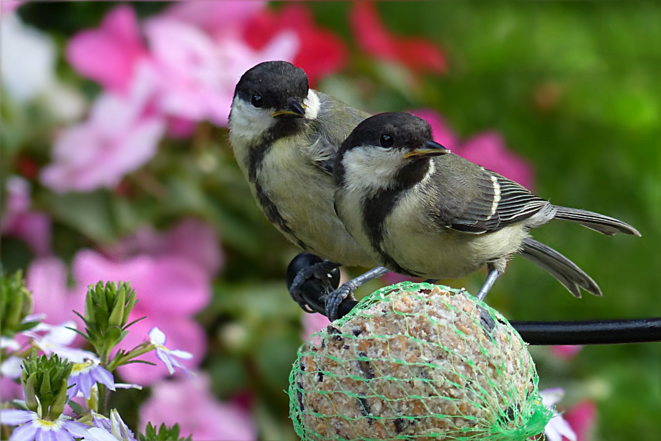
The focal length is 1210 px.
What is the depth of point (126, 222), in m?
0.596
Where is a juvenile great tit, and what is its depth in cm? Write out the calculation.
Pixel: (445, 210)
Opposite edges: (334, 168), (601, 292)
Apparent span = √((601 − 334)² + (292 − 168)²) = 294 px
Physical span ≈ 9.6 cm
Depth = focal length × physical span / apparent span = 1210 × 9.6 / 294 = 39.5 cm
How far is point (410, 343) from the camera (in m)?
0.331
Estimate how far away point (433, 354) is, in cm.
33.0
